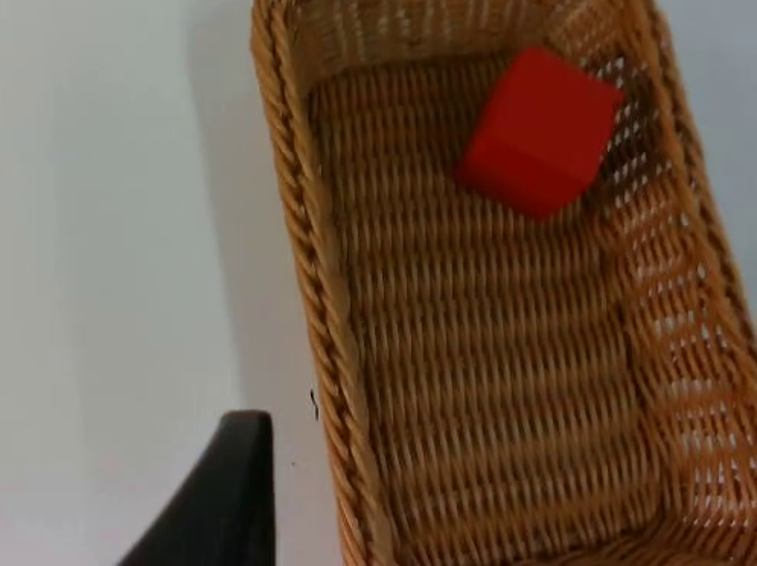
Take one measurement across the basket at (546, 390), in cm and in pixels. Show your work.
Real size: about 18.5 cm
Opposite edges: (304, 303), (721, 228)
Apparent size = sqrt((721 - 304)^2 + (303 - 228)^2) = 424 px
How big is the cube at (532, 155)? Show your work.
Real size: about 6.8 cm
Opposite edges: (509, 204), (575, 67)
Apparent size = sqrt((575 - 509)^2 + (204 - 67)^2) = 152 px
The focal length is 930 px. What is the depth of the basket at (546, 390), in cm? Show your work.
Distance from the camera = focal length * real size / apparent size = 930 * 18.5 / 424 = 40.6 cm
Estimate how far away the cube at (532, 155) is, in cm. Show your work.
Distance from the camera = focal length * real size / apparent size = 930 * 6.8 / 152 = 41.6 cm
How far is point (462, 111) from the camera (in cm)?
45.8
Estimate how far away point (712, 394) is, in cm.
39.9
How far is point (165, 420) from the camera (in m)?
0.406
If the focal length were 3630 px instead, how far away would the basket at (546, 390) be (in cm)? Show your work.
Distance from the camera = focal length * real size / apparent size = 3630 * 18.5 / 424 = 158.4 cm
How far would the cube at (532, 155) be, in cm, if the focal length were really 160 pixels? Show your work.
Distance from the camera = focal length * real size / apparent size = 160 * 6.8 / 152 = 7.2 cm
